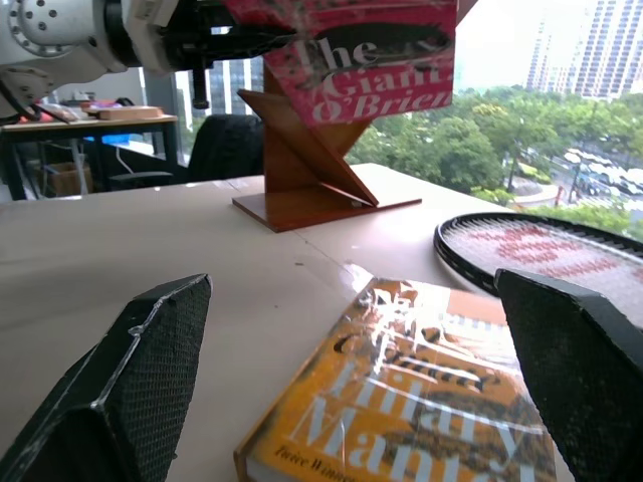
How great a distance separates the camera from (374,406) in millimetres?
237

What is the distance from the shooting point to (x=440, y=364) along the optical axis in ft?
0.892

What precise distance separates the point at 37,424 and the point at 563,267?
18.86 inches

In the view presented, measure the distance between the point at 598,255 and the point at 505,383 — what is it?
28.6 cm

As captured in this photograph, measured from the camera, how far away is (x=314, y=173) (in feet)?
2.177

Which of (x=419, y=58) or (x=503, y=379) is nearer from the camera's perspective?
(x=503, y=379)

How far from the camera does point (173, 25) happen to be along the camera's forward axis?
27.7cm

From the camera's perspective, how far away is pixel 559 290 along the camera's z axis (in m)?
0.077

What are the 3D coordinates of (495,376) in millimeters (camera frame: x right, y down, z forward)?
(118, 89, 260)

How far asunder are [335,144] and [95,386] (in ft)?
1.827

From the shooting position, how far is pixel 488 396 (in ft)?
0.793

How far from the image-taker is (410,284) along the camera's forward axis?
1.223ft

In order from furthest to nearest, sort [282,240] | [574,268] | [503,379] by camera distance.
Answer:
[282,240]
[574,268]
[503,379]

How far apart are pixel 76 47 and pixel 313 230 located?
13.19 inches

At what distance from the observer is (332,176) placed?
62.1 centimetres

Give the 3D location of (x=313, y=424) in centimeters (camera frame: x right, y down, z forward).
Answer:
(-0.1, 10.3, 22.2)

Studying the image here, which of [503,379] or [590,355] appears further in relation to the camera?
[503,379]

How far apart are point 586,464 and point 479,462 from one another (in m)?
0.148

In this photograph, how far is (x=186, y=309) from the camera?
0.086 m

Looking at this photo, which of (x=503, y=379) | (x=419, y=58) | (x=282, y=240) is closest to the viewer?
(x=503, y=379)

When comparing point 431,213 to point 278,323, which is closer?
point 278,323

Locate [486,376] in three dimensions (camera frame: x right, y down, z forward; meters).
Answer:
(0.112, 0.089, 0.260)

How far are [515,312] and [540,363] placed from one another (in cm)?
1.4
